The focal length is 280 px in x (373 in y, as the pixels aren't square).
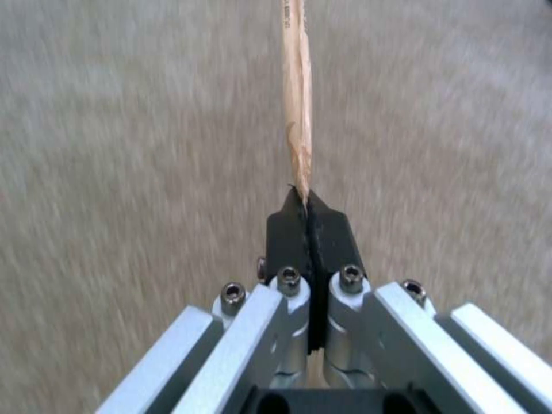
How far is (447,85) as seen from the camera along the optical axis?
1.016ft

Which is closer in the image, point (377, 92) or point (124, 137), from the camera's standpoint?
point (124, 137)

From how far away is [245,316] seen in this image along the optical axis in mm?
74

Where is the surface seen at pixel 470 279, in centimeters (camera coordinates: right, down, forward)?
(12.7, 3.6, 17.9)

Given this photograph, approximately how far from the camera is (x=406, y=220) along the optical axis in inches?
7.86

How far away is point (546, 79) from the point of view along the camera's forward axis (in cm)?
35.9

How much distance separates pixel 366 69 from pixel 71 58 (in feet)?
0.928

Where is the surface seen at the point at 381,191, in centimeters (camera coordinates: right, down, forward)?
(8.0, -0.9, 21.1)

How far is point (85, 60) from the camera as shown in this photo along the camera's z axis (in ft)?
0.789

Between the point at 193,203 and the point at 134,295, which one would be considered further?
the point at 193,203

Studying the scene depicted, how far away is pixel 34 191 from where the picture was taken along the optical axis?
167 millimetres

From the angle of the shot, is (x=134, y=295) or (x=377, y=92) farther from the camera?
(x=377, y=92)

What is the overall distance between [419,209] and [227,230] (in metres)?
0.141

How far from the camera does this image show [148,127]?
21.3cm

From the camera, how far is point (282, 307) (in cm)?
8.1

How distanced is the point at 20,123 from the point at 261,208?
0.173 meters

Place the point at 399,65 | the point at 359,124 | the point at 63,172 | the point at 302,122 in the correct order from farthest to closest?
the point at 399,65, the point at 359,124, the point at 63,172, the point at 302,122

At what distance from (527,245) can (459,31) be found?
305 mm

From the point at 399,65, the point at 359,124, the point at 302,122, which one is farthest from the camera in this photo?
the point at 399,65

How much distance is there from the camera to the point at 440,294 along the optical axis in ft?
0.562

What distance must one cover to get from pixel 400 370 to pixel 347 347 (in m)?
0.024

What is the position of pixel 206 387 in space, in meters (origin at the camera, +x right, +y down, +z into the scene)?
(-0.014, 0.028, 0.058)

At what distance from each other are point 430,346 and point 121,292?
0.142 meters
